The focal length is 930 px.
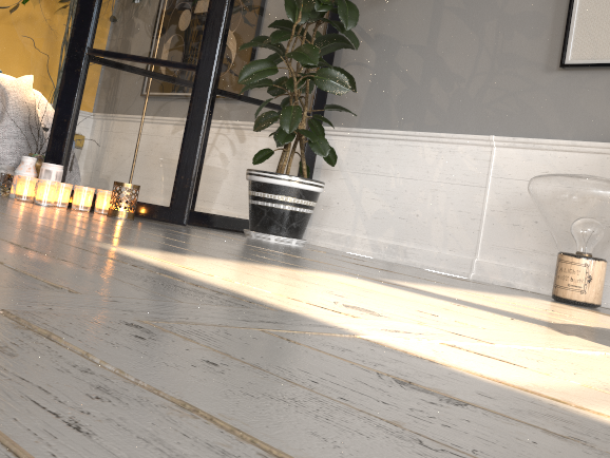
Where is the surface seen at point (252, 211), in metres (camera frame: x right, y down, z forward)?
(-0.23, -0.08, 4.14)

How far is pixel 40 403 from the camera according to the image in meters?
0.61

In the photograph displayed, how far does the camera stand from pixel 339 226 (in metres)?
4.57

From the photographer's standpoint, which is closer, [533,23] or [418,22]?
[533,23]

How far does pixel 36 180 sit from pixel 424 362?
2.90 metres

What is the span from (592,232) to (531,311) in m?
0.79

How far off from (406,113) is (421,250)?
2.16ft

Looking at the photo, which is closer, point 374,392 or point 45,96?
point 374,392

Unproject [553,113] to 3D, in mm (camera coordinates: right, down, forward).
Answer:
(988, -456, 3650)

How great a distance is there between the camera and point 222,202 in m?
4.48

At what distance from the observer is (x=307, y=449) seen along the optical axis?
24.2 inches

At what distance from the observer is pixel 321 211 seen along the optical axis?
4697mm

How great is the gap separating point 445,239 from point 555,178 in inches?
40.0

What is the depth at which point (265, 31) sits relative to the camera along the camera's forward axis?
451cm

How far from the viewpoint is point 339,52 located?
4.75 metres

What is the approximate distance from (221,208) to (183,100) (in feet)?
2.49

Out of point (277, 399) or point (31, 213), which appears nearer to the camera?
point (277, 399)

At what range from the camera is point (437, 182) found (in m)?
4.10

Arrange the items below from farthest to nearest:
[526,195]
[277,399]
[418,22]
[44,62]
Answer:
1. [44,62]
2. [418,22]
3. [526,195]
4. [277,399]

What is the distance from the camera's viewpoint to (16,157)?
164 inches

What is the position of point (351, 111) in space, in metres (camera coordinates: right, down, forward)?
(0.23, -0.58, 4.61)

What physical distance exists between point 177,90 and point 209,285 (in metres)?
2.41

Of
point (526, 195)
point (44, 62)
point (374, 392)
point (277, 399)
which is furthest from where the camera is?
point (44, 62)
